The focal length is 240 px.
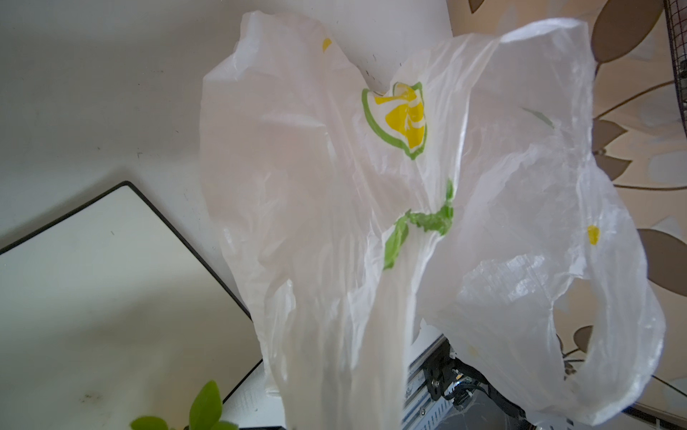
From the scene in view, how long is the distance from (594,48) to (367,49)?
447 millimetres

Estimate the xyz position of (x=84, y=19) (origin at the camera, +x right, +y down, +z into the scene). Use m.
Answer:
(-0.240, -0.170, 0.222)

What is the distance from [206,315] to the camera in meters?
0.250

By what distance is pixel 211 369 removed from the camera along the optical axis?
0.250 metres

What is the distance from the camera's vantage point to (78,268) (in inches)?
7.91

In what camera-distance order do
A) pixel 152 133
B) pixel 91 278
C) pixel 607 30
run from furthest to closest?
pixel 607 30 > pixel 152 133 > pixel 91 278

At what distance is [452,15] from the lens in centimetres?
64.6

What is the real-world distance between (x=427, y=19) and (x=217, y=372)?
0.708 meters

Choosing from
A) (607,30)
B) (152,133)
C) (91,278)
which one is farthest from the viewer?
(607,30)

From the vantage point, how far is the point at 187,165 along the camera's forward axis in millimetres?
259

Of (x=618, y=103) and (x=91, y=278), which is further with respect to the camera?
(x=618, y=103)

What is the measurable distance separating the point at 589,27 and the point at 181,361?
826 mm

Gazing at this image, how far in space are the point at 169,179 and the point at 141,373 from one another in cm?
17.3

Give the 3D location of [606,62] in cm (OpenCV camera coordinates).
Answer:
(50.2, -27.3, 45.6)

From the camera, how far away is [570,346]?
0.602 metres

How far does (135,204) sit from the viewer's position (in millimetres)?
221

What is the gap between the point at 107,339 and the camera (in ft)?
0.685

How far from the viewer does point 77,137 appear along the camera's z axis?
0.214 meters

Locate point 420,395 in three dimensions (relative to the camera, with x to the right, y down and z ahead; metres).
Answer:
(0.139, 0.302, 0.430)

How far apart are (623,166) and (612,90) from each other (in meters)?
0.139

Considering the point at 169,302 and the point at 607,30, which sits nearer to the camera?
the point at 169,302

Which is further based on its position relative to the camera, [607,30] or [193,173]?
[607,30]
